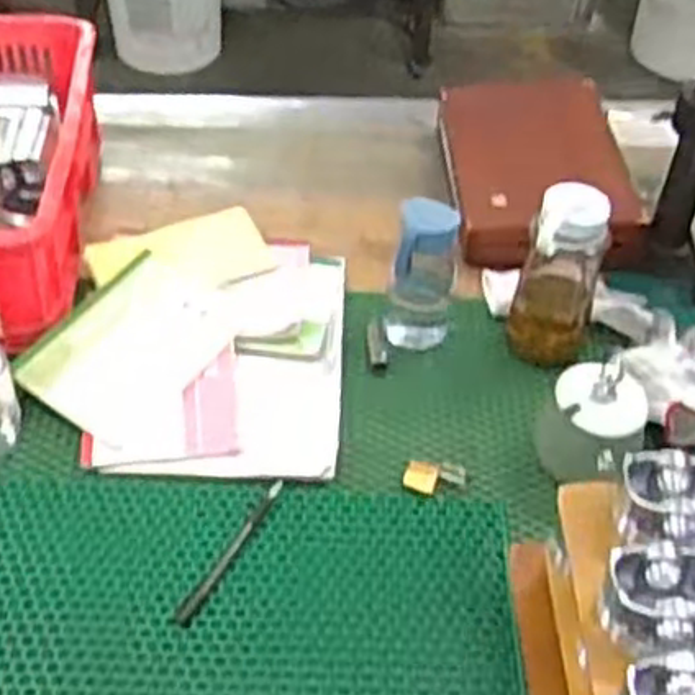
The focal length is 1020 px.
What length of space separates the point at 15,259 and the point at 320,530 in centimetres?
35.0

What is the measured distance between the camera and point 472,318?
104.4cm

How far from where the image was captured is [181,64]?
2.44 metres

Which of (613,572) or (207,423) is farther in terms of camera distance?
(207,423)

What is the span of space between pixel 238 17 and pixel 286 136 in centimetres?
144.6

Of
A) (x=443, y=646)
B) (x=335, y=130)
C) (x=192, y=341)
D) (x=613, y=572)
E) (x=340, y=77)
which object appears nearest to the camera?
(x=613, y=572)

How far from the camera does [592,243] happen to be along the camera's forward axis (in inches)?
36.80

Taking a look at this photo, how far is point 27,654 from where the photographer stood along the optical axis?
78.3 centimetres

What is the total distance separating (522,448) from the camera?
0.94 meters

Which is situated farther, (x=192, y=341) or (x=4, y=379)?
(x=192, y=341)

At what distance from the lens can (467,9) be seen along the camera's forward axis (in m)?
2.49

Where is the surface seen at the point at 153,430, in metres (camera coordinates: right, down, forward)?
(-0.172, 0.073, 0.912)

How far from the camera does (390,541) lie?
2.833 feet

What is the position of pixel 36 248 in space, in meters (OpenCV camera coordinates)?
(-0.277, -0.089, 0.911)

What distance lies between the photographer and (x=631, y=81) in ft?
8.73

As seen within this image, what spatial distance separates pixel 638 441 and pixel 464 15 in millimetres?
1849

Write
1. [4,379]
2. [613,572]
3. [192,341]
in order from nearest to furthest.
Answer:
[613,572], [4,379], [192,341]

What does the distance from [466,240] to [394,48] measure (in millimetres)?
1674

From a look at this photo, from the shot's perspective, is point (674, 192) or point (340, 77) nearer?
point (674, 192)

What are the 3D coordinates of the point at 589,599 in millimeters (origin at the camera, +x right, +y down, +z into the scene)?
(168, 174, 717)

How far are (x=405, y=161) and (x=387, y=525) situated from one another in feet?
1.83

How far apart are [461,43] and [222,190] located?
59.31 inches

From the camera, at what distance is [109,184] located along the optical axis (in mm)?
1194
